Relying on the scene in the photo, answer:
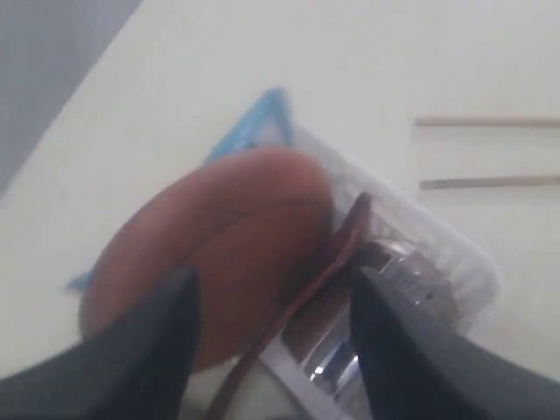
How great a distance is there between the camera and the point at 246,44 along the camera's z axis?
42.1cm

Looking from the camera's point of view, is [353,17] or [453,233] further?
[353,17]

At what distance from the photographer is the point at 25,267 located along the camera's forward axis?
15.80 inches

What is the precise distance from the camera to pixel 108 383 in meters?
0.061

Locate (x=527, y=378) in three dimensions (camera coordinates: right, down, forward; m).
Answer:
(0.035, 0.027, 0.061)

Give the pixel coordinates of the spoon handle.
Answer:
(341, 254)

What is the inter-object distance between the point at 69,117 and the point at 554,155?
44.1 cm

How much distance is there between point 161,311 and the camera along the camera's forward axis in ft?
0.289

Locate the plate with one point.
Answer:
(220, 246)

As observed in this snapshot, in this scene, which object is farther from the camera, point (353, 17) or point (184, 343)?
point (353, 17)

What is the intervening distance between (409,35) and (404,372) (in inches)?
13.61

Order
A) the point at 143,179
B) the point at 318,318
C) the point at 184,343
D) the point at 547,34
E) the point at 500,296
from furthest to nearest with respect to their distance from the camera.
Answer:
1. the point at 143,179
2. the point at 547,34
3. the point at 500,296
4. the point at 318,318
5. the point at 184,343

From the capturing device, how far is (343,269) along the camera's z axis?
0.225 meters

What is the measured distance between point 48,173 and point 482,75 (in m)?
0.407

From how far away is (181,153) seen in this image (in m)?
0.396

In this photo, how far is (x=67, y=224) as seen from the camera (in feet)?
1.329

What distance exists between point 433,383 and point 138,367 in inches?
1.86

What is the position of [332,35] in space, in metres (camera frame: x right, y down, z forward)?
(0.050, -0.141, 0.393)

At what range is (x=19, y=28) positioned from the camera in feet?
1.418
